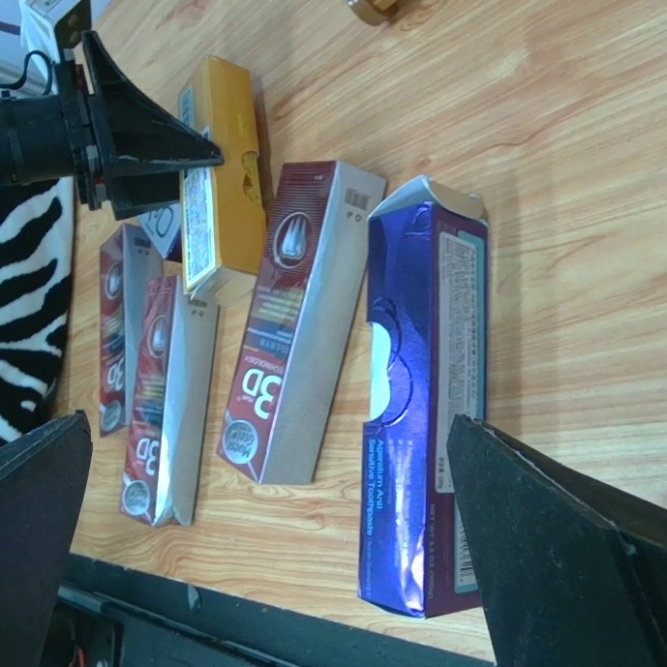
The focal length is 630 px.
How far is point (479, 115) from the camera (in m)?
0.331
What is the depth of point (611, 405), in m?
0.259
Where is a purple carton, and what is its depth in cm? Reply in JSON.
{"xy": [421, 407], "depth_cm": 27.7}
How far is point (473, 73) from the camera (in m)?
0.338
